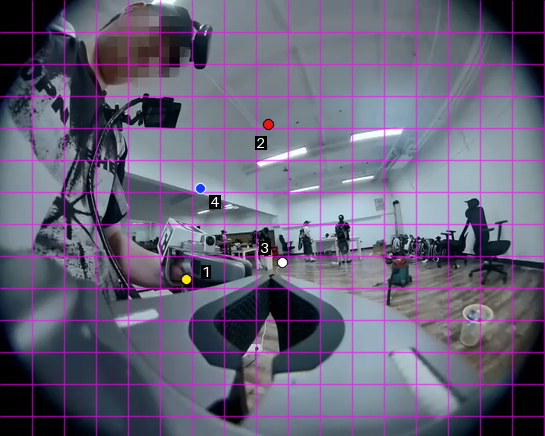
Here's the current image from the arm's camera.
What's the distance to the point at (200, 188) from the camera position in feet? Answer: 8.7
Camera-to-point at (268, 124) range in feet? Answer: 8.5
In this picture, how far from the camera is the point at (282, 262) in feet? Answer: 15.2
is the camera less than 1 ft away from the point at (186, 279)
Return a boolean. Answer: True
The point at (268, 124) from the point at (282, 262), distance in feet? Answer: 14.3
